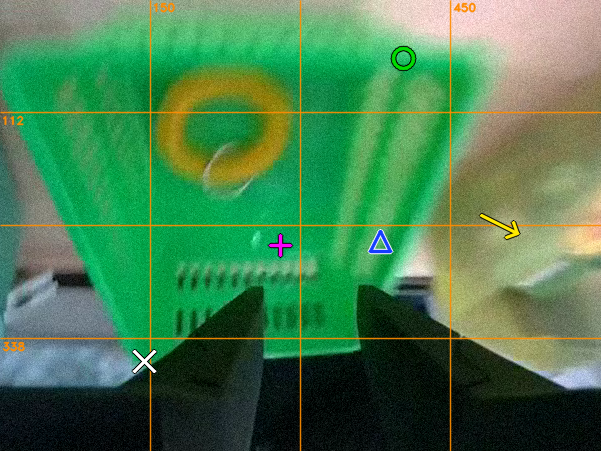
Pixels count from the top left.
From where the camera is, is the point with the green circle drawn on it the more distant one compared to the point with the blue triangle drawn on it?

Nope

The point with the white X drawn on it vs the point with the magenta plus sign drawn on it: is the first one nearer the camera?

Yep

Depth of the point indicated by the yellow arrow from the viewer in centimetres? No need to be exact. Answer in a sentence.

Measured from the camera, the point indicated by the yellow arrow is 17cm away.

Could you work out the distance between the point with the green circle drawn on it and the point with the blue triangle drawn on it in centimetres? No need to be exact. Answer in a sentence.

In the real scene, the point with the green circle drawn on it and the point with the blue triangle drawn on it are separated by 8cm, point to point.

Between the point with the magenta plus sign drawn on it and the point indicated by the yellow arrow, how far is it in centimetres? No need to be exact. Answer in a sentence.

The 3D distance between the point indicated by the yellow arrow and the point with the magenta plus sign drawn on it comes to 11cm.

